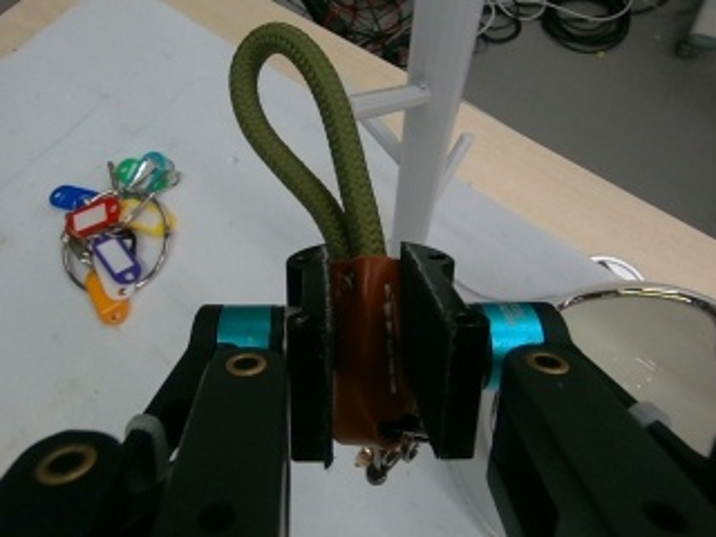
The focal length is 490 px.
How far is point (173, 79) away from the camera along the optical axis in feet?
1.397

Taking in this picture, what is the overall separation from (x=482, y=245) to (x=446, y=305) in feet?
0.928

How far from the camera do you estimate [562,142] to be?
3.839ft

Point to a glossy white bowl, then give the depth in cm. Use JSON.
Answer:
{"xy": [667, 345], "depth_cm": 23.5}

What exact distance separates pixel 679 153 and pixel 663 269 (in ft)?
3.159

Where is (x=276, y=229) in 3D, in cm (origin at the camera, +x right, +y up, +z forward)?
(-6.2, 2.9, 36.2)

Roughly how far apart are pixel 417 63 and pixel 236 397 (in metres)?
0.130

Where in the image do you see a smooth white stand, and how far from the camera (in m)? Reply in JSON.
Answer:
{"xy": [435, 101], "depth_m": 0.169}

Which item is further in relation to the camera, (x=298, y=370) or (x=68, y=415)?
(x=68, y=415)

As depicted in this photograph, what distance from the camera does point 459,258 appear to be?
1.150 ft

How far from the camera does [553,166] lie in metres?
0.402

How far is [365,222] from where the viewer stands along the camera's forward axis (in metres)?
0.105

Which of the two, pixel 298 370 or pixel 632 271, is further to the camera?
pixel 632 271

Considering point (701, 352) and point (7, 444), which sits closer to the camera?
point (701, 352)

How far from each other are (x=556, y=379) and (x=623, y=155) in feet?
4.102

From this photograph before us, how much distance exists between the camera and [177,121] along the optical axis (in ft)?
1.329

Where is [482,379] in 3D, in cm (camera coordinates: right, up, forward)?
(2.0, -1.8, 8.0)

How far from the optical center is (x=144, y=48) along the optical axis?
0.443 metres

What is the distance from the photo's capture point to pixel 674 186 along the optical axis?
1.114m
